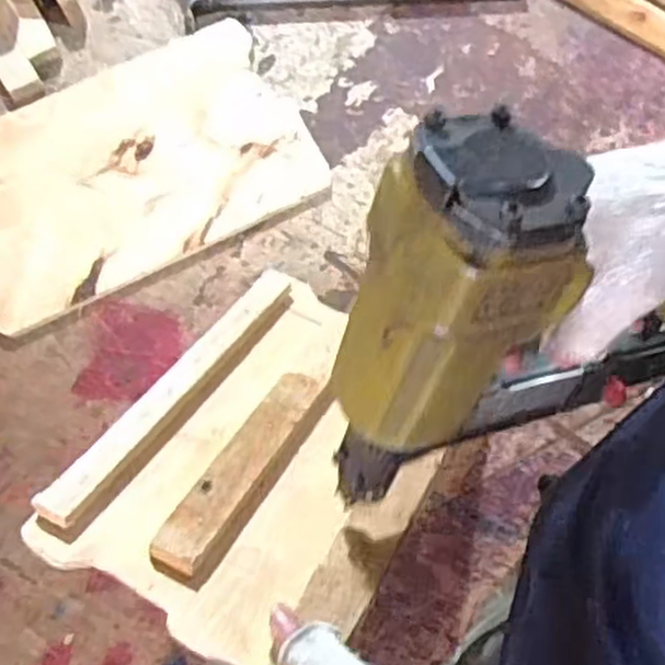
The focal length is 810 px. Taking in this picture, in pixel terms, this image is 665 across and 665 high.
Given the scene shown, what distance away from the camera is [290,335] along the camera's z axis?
1.936ft

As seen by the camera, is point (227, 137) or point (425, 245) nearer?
point (425, 245)

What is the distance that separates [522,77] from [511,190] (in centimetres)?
45.9

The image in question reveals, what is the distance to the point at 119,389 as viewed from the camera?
0.625 m

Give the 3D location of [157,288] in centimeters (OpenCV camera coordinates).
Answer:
(-13.7, -3.4, 65.1)

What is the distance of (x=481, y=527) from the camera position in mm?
578

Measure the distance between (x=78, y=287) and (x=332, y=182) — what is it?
217 millimetres

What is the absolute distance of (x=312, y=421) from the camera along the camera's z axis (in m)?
0.523

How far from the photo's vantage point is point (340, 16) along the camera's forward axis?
72.7 centimetres

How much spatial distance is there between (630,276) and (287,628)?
0.792 feet

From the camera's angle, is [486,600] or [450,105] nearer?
[486,600]

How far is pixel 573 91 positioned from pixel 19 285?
47.8 centimetres

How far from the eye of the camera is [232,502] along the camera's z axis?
18.50 inches

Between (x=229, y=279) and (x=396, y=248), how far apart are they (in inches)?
14.02

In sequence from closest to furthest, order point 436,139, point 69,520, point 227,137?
point 436,139, point 69,520, point 227,137

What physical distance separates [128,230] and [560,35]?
1.311ft

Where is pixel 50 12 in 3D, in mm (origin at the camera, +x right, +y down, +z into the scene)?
(-243, -277, 734)

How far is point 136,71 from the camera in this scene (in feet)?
2.304

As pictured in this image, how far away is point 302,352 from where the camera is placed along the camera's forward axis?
1.895 ft

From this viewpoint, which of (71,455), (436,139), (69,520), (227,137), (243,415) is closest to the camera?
(436,139)

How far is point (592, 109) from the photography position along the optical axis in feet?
2.242

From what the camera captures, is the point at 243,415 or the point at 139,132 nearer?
the point at 243,415

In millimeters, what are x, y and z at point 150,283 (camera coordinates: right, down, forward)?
(-142, -38, 652)
